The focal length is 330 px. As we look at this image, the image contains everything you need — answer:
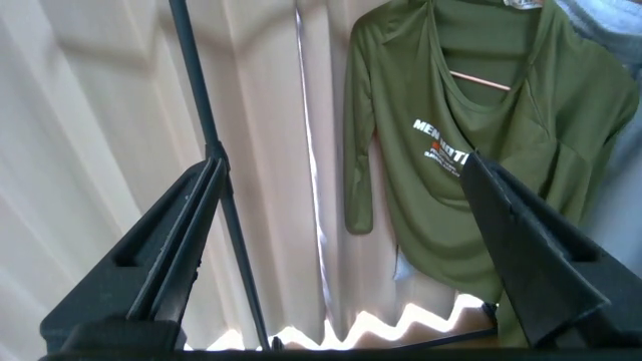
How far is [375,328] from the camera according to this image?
115.8 cm

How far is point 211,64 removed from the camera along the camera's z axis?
0.63 meters

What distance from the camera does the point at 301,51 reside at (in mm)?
602

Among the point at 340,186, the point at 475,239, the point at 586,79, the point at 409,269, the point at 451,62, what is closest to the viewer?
the point at 586,79

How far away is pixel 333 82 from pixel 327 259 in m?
0.50

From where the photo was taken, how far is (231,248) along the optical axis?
0.86 meters

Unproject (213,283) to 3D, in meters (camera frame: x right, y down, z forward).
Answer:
(-0.310, 0.309, 0.989)

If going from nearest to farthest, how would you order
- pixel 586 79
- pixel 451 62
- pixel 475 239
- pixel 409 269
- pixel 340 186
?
pixel 586 79 < pixel 451 62 < pixel 475 239 < pixel 340 186 < pixel 409 269

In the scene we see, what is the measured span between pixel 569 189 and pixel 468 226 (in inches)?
7.83

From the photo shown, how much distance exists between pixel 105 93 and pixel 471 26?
0.64 m

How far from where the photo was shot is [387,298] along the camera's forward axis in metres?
1.08

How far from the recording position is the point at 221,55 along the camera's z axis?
634 millimetres

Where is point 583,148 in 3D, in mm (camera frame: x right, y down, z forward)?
(371, -44, 451)

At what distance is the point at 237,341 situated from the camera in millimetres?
1129

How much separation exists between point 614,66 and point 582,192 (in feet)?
0.55

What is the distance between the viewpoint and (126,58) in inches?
23.75

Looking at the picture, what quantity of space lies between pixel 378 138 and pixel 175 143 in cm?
44.1

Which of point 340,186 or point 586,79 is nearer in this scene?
point 586,79

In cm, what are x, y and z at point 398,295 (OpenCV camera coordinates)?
(27.3, 38.0, 108.7)

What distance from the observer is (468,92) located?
52.8cm

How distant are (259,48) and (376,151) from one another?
1.085 ft

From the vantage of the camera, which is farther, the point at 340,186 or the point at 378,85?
the point at 340,186

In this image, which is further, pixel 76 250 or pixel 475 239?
pixel 76 250
